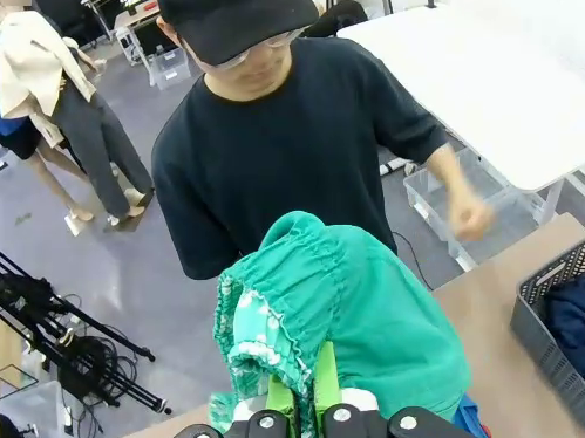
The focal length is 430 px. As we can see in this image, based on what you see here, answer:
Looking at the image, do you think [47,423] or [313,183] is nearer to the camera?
[313,183]

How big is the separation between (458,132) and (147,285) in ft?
5.843

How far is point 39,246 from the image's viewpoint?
2738 mm

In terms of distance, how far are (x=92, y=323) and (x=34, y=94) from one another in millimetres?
1158

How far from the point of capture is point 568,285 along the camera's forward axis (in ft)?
2.144

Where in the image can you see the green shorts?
[349, 312]

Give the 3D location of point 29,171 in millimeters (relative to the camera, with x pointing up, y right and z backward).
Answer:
(494, -2542, -3550)

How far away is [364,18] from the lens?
112.83 inches

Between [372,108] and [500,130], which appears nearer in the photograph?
[372,108]

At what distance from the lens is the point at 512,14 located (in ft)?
6.298

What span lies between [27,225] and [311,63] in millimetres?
3212

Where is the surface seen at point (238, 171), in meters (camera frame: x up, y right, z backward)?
(0.072, -0.082, -0.640)

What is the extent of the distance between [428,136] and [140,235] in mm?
2129

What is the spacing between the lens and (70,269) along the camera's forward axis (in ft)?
8.135

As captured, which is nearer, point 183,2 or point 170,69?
point 183,2

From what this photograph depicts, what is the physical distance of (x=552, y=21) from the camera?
166.5 cm

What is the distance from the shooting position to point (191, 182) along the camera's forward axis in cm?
65.3

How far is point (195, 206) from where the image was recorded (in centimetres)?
68.3
